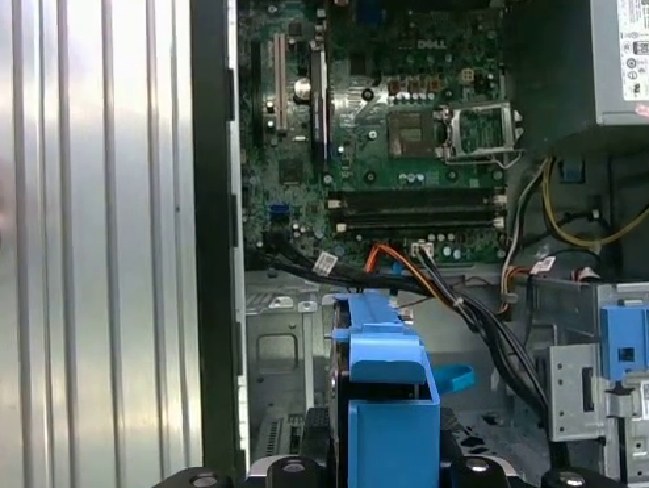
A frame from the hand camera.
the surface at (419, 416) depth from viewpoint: 5 inches
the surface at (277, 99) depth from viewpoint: 18 inches
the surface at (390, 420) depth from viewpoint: 5 inches
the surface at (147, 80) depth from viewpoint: 19 inches
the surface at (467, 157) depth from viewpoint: 18 inches
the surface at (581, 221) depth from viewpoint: 19 inches
